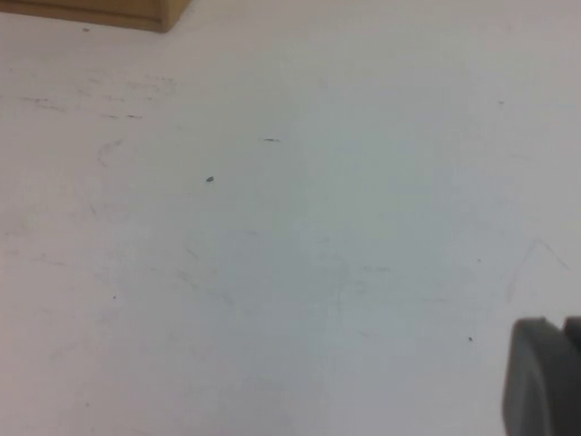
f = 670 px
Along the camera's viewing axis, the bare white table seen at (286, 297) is 29.0 cm out.
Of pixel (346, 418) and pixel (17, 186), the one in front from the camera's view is pixel (346, 418).
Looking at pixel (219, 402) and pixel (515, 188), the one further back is pixel (515, 188).
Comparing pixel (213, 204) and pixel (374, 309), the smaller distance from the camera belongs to pixel (374, 309).
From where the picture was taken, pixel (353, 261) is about 30.7 cm away.
